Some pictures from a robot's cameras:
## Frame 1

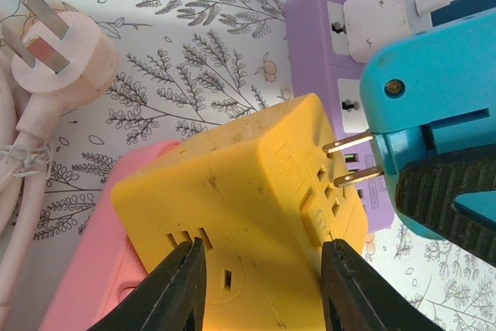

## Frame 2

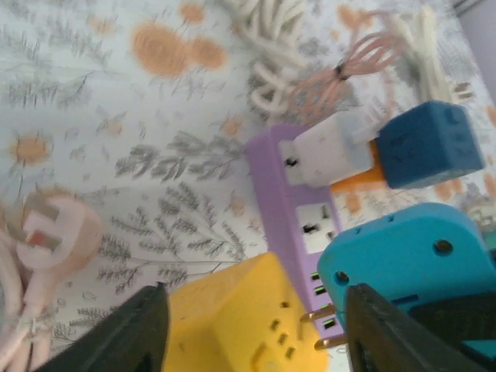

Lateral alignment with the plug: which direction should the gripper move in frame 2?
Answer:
right
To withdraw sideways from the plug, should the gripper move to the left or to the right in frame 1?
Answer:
right
